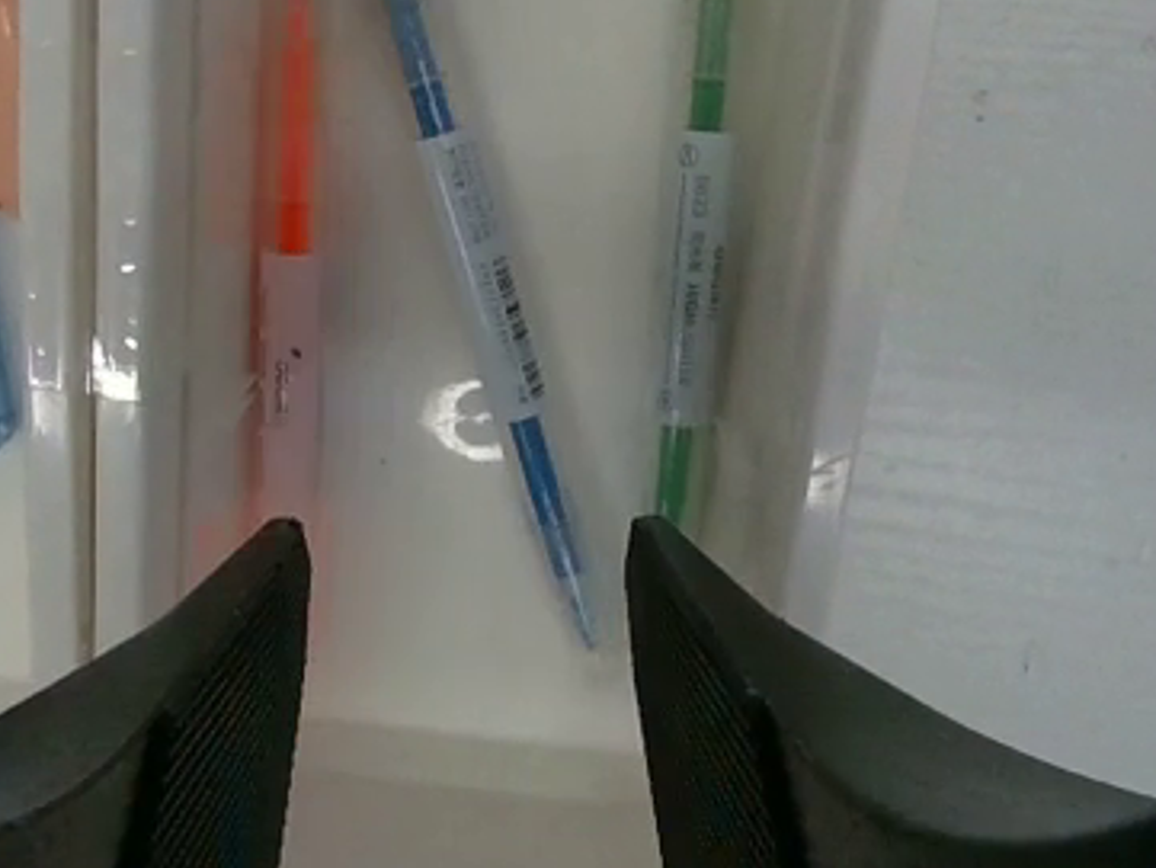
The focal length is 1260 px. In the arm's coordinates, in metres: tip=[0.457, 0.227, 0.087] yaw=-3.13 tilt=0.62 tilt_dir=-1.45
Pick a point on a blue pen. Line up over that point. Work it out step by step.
Blue pen: pixel (478, 251)
Where the gripper would land: (502, 370)
Error right in the picture ≈ -0.005 m
Error up in the picture ≈ 0.020 m
Picture right, in the arm's axes = (cos(yaw), sin(yaw)) = (cos(-3.13), sin(-3.13)) = (-1.000, -0.012)
Picture up, in the arm's axes = (-sin(yaw), cos(yaw)) = (0.012, -1.000)
Move = error right * picture right + error up * picture up = -0.005 * (-1.000, -0.012) + 0.020 * (0.012, -1.000) = (0.005, -0.020) m
Target = tip + move = (0.457, 0.227) + (0.005, -0.020) = (0.462, 0.207) m
Distance to move = sqrt(0.005^2 + (-0.020)^2) = 0.021 m
Already lined up (within 0.02 m)? 0.021 >= 0.02, so no
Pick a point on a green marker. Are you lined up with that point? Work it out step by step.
Green marker: pixel (706, 152)
Where the gripper would land: (502, 370)
Error right in the picture ≈ 0.031 m
Error up in the picture ≈ 0.037 m
Picture right, in the arm's axes = (cos(yaw), sin(yaw)) = (cos(-3.13), sin(-3.13)) = (-1.000, -0.012)
Picture up, in the arm's axes = (-sin(yaw), cos(yaw)) = (0.012, -1.000)
Move = error right * picture right + error up * picture up = 0.031 * (-1.000, -0.012) + 0.037 * (0.012, -1.000) = (-0.031, -0.037) m
Target = tip + move = (0.457, 0.227) + (-0.031, -0.037) = (0.426, 0.190) m
Distance to move = sqrt((-0.031)^2 + (-0.037)^2) = 0.048 m
Lined up (within 0.02 m)? 0.048 >= 0.02, so no
